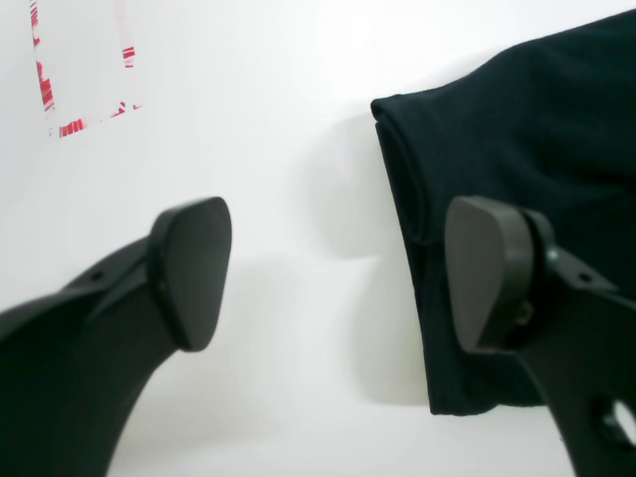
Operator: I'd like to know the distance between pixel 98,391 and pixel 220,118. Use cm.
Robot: Just about 19.0cm.
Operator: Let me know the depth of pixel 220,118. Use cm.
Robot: The depth is 22.9cm.
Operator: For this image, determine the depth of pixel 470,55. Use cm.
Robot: Maybe 17.8cm.
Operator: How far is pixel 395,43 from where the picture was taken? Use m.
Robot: About 0.192m from the camera.
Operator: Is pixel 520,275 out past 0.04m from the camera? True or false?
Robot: true
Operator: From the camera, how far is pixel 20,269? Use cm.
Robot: It's roughly 29.0cm from the lens.
